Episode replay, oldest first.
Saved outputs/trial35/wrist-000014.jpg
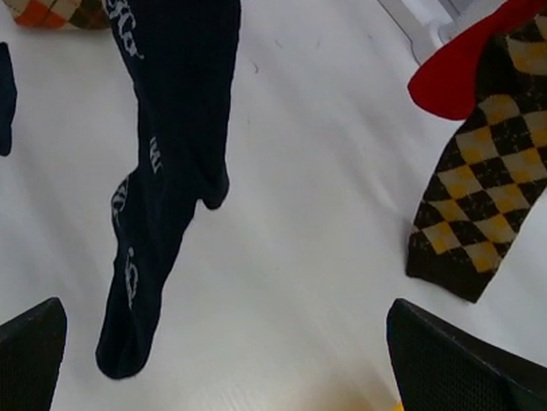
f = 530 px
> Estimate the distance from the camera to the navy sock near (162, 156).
around 6.5 inches
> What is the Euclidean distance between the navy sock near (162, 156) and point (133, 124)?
around 9.2 inches
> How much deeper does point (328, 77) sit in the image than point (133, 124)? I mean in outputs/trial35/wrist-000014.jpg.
around 4.5 inches
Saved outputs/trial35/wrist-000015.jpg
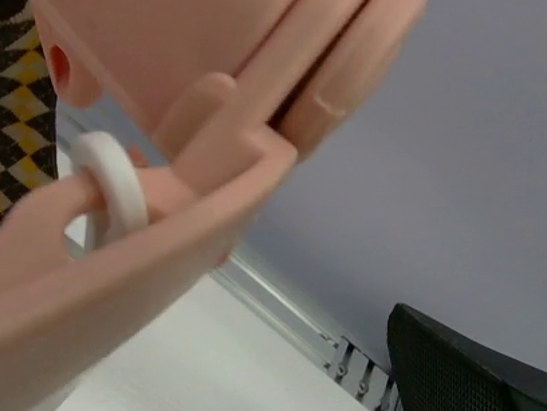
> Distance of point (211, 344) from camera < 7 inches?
no
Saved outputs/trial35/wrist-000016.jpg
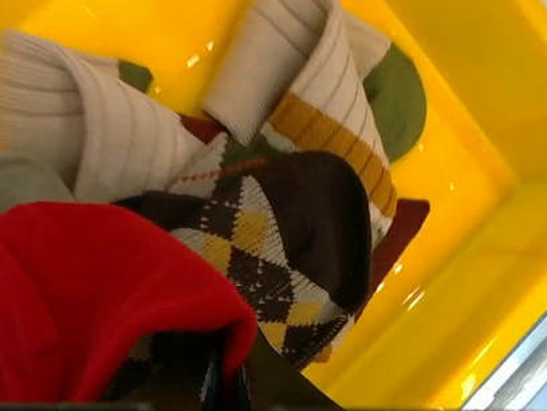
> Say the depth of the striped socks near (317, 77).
around 8.5 inches
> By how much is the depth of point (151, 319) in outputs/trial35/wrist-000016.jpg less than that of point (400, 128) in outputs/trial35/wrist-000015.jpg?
14.5 inches
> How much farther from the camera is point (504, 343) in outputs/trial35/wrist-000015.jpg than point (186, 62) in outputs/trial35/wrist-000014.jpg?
15.8 inches
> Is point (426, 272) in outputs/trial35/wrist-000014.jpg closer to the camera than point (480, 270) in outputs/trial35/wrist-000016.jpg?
no
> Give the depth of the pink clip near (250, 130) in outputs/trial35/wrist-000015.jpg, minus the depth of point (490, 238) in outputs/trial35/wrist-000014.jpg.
-13.2 inches
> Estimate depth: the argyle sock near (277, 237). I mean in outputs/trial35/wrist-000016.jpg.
around 7.3 inches
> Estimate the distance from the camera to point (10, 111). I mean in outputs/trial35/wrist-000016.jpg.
around 7.1 inches
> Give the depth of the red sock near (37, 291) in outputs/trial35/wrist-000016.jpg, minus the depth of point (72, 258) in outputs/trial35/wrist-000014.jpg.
-8.1 inches
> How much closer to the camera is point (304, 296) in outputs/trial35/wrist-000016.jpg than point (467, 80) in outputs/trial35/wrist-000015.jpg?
9.2 inches
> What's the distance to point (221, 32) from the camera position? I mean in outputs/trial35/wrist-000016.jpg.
around 9.7 inches
